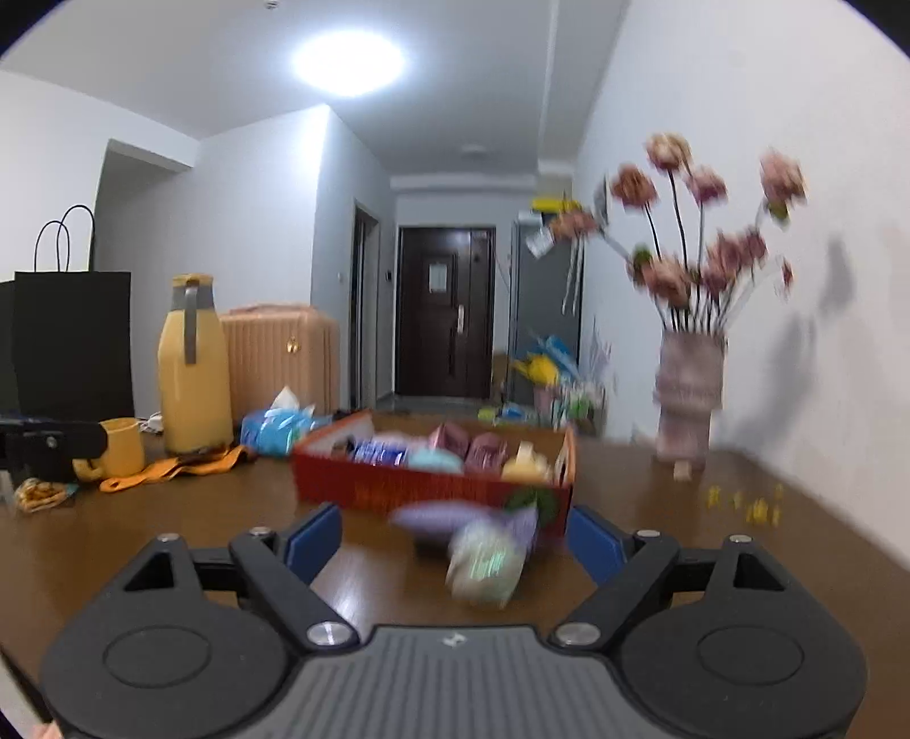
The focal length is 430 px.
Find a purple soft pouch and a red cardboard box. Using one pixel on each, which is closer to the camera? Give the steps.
Purple soft pouch: at (488, 452), depth ≈ 62.1 cm
Red cardboard box: at (323, 478), depth ≈ 48.2 cm
Depths: 48.2 < 62.1
Closer: red cardboard box
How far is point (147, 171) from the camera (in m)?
2.782
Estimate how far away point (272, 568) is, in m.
0.073
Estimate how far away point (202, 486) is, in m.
0.515
